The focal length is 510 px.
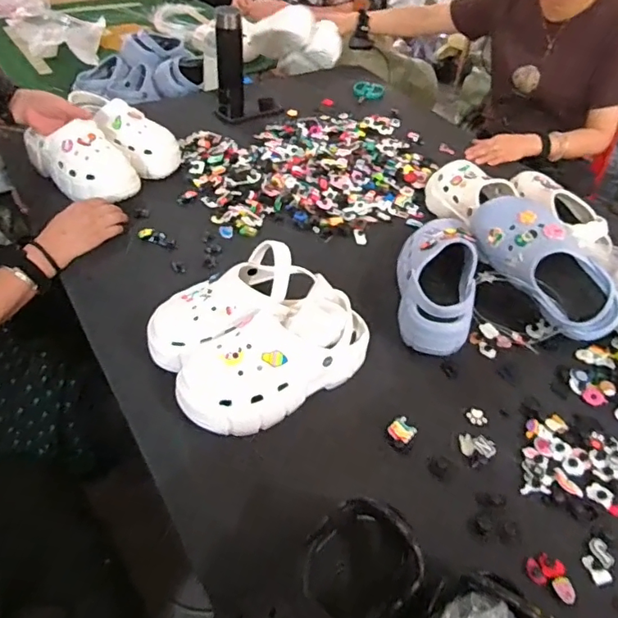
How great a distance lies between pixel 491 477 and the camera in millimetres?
606

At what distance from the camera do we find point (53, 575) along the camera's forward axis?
0.806 meters

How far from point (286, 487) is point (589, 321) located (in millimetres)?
488

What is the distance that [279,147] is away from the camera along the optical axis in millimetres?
1109

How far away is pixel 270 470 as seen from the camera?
1.968 ft

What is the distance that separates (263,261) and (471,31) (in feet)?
3.515

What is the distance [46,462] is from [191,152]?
2.187ft

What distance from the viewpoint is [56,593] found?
788 millimetres

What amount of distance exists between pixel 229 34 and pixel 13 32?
900mm

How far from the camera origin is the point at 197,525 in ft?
1.800

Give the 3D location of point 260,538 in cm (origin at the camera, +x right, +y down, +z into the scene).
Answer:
(-5.1, 24.2, 53.2)

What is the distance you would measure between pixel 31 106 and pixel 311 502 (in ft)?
2.754

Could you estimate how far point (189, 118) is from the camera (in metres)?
1.168

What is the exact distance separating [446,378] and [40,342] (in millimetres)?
689

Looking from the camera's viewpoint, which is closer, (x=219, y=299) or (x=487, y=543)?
(x=487, y=543)

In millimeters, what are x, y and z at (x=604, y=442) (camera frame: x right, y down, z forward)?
(379, 171, 648)

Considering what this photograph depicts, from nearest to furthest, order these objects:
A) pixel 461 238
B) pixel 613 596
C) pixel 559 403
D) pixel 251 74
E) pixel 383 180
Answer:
pixel 613 596
pixel 559 403
pixel 461 238
pixel 383 180
pixel 251 74

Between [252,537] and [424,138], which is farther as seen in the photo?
[424,138]

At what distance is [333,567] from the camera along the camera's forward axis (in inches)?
18.17

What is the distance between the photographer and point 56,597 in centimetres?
78.4

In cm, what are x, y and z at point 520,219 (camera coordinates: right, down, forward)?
(31.6, -13.4, 75.7)

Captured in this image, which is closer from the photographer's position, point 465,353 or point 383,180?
point 465,353

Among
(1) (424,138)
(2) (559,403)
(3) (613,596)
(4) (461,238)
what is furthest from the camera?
(1) (424,138)
